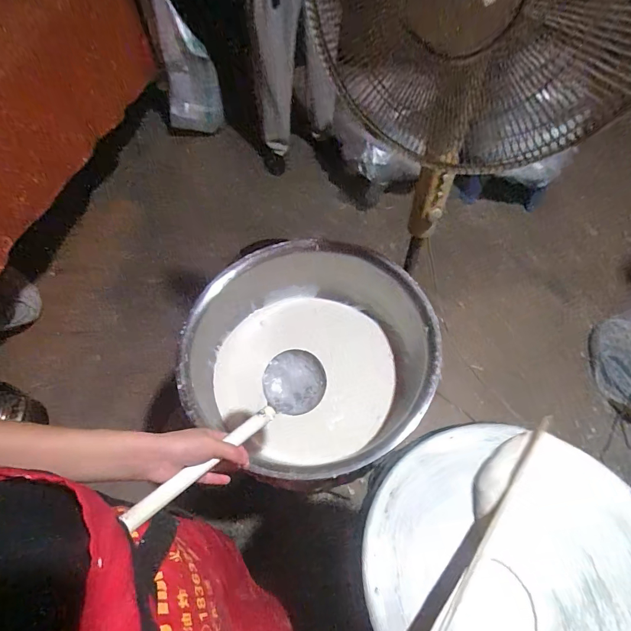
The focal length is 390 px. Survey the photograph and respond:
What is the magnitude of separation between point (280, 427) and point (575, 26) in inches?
28.74

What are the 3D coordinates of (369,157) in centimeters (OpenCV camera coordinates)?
(21.9, -63.7, 173.6)

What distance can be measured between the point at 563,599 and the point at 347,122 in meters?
1.663

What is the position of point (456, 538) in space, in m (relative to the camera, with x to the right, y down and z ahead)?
(0.174, 0.276, 0.453)

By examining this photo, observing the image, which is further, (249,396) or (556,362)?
(556,362)

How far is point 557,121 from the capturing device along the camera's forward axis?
1.987ft

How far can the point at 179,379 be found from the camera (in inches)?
29.75

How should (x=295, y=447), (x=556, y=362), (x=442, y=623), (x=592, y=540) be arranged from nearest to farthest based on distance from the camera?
(x=442, y=623), (x=592, y=540), (x=295, y=447), (x=556, y=362)

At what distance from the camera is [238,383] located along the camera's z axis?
0.873 m

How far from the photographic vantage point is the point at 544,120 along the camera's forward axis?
61.9 cm

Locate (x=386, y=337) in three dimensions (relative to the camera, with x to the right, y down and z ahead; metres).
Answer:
(0.160, 0.057, 0.905)

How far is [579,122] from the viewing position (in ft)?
1.926

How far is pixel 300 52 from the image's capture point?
5.293 feet

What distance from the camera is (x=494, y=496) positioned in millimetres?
472

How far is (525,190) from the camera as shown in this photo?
6.187ft

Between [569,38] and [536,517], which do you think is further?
[569,38]

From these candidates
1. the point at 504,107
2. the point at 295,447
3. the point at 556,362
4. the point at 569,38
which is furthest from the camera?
the point at 556,362

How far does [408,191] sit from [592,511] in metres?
1.568

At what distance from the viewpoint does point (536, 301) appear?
167.6 centimetres

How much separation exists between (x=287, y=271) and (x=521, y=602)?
29.58 inches

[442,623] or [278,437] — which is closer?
[442,623]

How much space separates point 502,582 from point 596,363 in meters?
1.335
